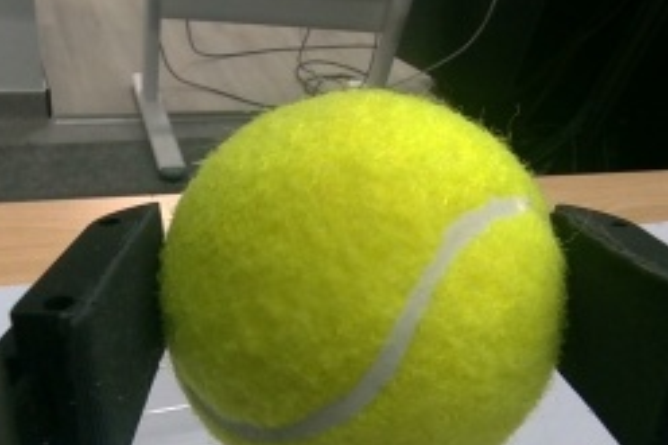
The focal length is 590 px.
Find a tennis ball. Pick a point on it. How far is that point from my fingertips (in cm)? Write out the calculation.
Where the fingertips would meet: pixel (343, 271), depth ~ 10.8 cm
Tennis ball: pixel (362, 260), depth ~ 8.1 cm
Ahead = object depth - fingertip depth = 8.1 - 10.8 = -2.7 cm
Right of the fingertips ~ 0.1 cm
Down from the fingertips ~ 0.0 cm
Distance = sqrt(ahead**2 + right**2 + down**2) = sqrt((-2.7)**2 + 0.1**2 + 0.0**2) = 2.7 cm
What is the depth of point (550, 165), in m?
1.600
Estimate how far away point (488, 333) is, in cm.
8.4
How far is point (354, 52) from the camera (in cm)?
243.2
